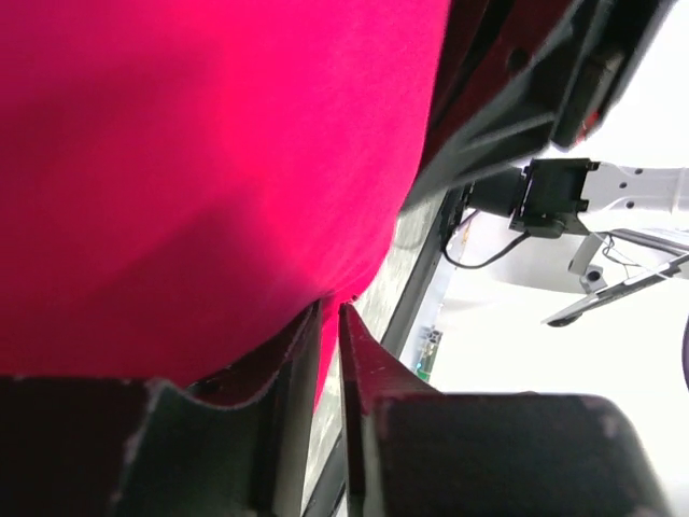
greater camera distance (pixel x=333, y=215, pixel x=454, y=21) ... Pixel x=454, y=21
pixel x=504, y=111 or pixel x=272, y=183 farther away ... Pixel x=504, y=111
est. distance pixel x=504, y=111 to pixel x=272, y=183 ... 4.8 in
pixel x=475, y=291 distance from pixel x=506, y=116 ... 45.4 in
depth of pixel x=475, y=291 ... 50.1 in
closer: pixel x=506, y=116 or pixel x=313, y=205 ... Pixel x=313, y=205
